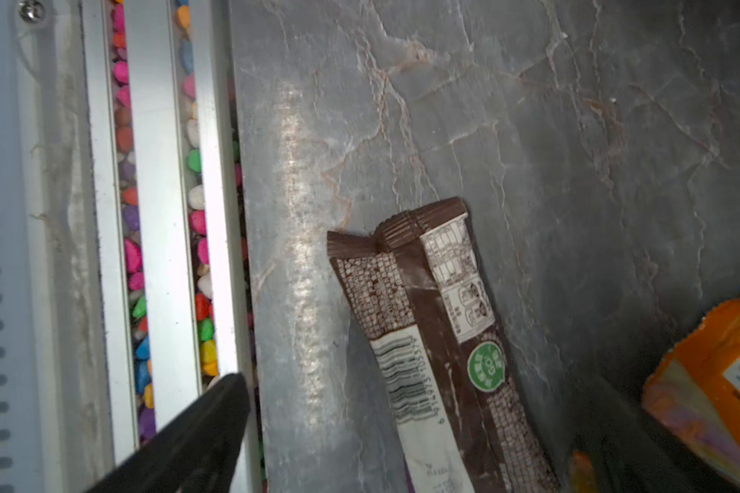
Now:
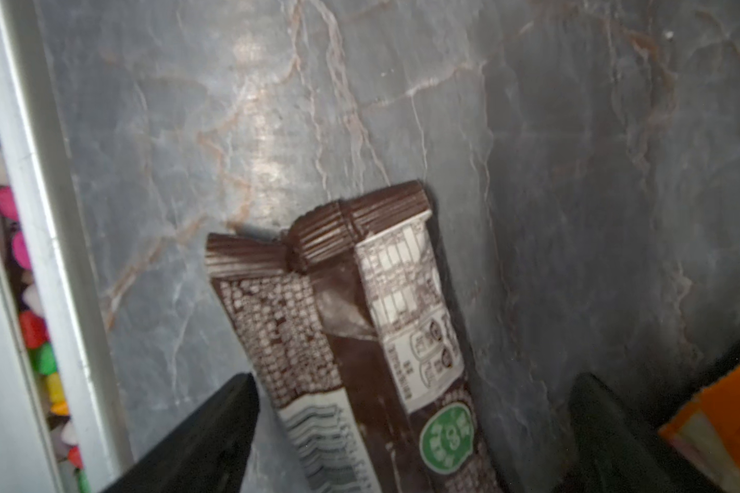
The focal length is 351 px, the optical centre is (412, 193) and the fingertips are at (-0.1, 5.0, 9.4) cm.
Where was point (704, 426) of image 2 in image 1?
[677, 367]
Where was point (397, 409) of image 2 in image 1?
[451, 339]
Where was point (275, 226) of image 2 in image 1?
[365, 229]
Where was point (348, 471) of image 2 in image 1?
[419, 386]
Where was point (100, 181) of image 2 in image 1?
[261, 202]
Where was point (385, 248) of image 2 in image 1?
[439, 235]
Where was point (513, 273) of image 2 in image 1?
[526, 259]
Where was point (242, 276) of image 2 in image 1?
[349, 256]
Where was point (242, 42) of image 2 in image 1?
[350, 117]
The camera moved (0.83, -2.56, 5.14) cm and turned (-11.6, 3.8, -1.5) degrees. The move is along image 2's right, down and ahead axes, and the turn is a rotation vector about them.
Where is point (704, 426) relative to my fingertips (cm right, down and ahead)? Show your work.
Same point in image 1: (677, 367)
Lens distortion: small
Corrected for the turn = (677, 367) rotated by (11.6, -3.8, 1.5) degrees = (622, 286)
Disparity in y = 286 - 426 = -140 px
Pixels from centre = 286 - 193 = 93 px
Depth = (focal length * move down - pixels from centre * move ahead) / disparity = (351 * (-2.56) - 93 * 5.14) / (-140) = (-898.56 - 478.02) / (-140) = -1376.58 / (-140) = 9.8 cm
Right of the camera ≈ 8.2 cm
Down from the camera ≈ 6.1 cm
From the fingertips = (right, down, depth) - fingertips = (8.2, 6.1, 9.8) - (-0.1, 5.0, 9.4) = (8.3, 1.1, 0.4) cm
Would the fingertips close on that exact spot? no
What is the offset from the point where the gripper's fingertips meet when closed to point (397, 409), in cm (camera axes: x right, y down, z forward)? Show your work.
Same point in image 1: (451, 339)
Lens distortion: small
Corrected for the turn = (451, 339) rotated by (11.6, -3.8, 1.5) degrees = (423, 261)
Disparity in y = 261 - 409 = -148 px
Pixels from centre = 261 - 193 = 68 px
Depth = (focal length * move down - pixels from centre * move ahead) / disparity = (351 * (-2.56) - 68 * 5.14) / (-148) = (-898.56 - 349.52) / (-148) = -1248.08 / (-148) = 8.4 cm
Right of the camera ≈ -0.4 cm
Down from the camera ≈ 4.9 cm
From the fingertips = (right, down, depth) - fingertips = (-0.4, 4.9, 8.4) - (-0.1, 5.0, 9.4) = (-0.3, -0.1, -1.0) cm
Would the fingertips close on that exact spot? yes
